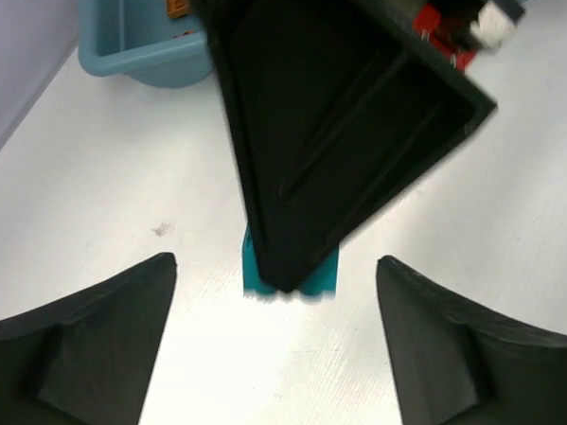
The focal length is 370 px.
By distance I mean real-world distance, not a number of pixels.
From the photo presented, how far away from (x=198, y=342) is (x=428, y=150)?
331mm

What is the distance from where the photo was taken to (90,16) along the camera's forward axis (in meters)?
0.385

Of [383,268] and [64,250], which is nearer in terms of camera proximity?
[383,268]

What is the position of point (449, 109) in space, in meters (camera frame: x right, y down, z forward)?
(0.038, -0.024, 0.084)

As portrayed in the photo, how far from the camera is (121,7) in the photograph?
0.437 metres

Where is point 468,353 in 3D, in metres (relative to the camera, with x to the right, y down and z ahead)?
(0.037, 0.028, 0.073)

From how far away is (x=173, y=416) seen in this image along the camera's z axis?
34.7 centimetres

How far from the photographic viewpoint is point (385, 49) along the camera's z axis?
0.272 ft

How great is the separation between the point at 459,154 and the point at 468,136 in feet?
1.054

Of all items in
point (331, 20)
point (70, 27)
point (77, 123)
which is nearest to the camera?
point (331, 20)

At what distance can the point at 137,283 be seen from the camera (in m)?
0.112

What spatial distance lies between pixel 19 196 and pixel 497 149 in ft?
1.783

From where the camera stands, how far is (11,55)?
0.462m

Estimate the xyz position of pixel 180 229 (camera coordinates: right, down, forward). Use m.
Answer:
(-0.111, 0.019, 0.400)

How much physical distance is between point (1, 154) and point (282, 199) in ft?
1.710

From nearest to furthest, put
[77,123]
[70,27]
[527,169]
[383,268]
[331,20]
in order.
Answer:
[331,20] → [383,268] → [527,169] → [77,123] → [70,27]

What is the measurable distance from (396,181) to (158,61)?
33.2 cm

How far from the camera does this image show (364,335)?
0.339m

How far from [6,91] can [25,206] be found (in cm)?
15.8

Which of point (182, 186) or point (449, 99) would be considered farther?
point (182, 186)

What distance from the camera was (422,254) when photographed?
0.351 m

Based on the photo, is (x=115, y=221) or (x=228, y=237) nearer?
(x=228, y=237)

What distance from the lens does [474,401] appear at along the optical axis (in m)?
0.070
